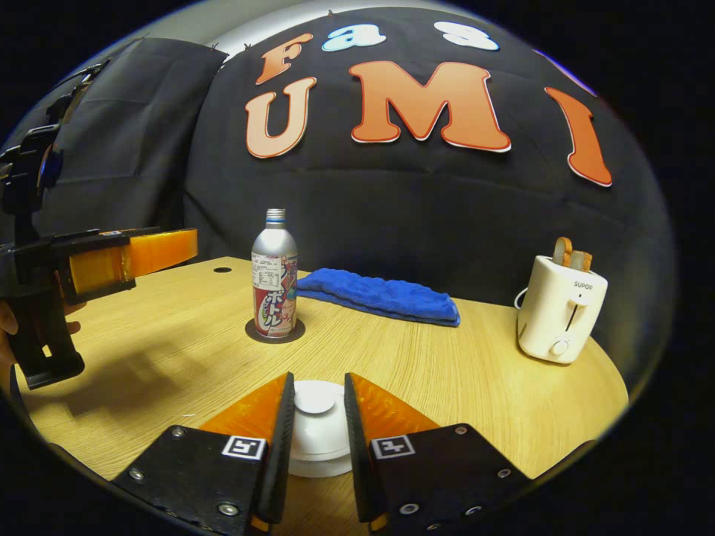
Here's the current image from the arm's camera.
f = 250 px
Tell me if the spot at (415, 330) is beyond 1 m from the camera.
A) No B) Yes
A
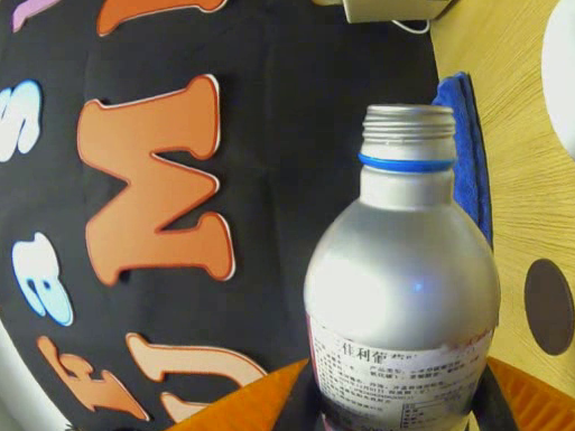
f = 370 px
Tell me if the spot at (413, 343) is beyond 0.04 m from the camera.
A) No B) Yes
B
